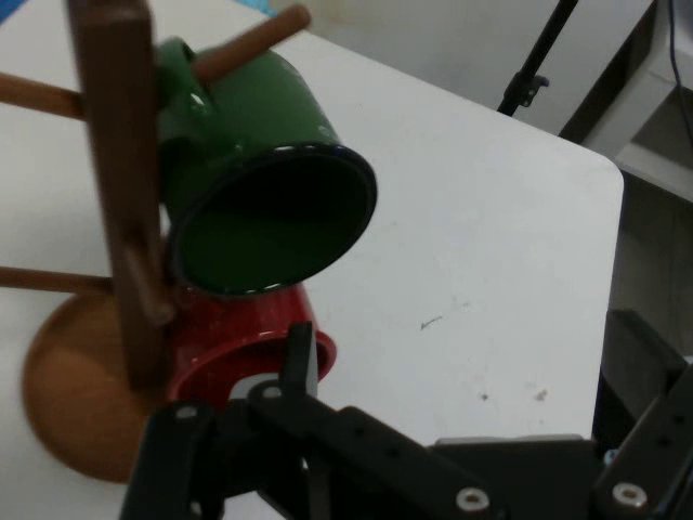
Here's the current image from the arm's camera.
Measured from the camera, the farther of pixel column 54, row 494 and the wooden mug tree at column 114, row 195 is pixel column 54, row 494.
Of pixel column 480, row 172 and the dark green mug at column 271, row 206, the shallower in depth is the dark green mug at column 271, row 206.
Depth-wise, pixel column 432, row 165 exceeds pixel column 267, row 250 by 319 mm.
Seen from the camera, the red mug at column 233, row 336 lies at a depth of 335 mm.
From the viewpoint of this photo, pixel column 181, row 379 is 351 mm away.
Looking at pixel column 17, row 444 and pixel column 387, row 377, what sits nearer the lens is pixel column 17, row 444.
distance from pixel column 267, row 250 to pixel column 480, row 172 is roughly 374 mm
